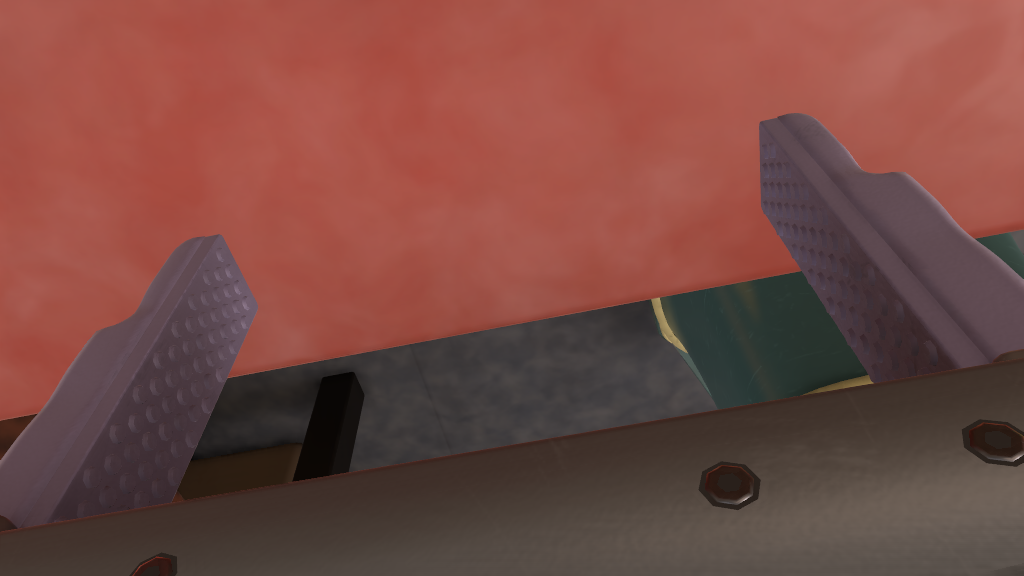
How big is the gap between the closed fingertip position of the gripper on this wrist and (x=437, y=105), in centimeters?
10.0

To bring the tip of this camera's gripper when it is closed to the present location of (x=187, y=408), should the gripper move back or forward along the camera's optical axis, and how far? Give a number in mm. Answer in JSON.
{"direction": "back", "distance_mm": 24}

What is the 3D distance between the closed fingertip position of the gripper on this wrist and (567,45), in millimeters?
101

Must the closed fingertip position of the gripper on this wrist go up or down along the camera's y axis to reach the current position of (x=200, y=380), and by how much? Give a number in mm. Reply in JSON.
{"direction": "down", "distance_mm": 31}

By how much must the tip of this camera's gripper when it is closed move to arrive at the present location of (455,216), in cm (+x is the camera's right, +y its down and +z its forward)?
(-1.6, -1.2, 11.0)

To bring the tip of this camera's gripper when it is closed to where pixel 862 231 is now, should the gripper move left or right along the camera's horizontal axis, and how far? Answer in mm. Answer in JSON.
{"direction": "right", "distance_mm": 55}

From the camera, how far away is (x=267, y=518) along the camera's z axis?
66mm

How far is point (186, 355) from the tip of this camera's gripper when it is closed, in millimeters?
64

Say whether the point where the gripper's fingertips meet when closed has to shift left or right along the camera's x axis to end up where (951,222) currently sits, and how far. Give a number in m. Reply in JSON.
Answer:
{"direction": "right", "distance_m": 0.066}

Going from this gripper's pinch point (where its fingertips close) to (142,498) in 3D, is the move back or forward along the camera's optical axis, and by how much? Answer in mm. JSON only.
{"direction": "back", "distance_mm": 42}

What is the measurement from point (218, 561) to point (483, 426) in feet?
4.215

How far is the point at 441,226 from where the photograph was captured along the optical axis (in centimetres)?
26.4

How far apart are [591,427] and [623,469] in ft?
4.274

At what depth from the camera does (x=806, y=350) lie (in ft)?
1.867

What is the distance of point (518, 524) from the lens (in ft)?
0.197

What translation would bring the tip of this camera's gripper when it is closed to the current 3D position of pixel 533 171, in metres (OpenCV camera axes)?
(0.012, -0.026, 0.101)

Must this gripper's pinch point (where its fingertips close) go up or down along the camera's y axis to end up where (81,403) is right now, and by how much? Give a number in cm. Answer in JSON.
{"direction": "down", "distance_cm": 3.2}

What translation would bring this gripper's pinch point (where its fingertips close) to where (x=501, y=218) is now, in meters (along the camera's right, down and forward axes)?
(0.001, -0.011, 0.111)

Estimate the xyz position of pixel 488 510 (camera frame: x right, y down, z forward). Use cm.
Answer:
(-0.2, 1.9, 6.2)

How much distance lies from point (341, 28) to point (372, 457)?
4.031ft
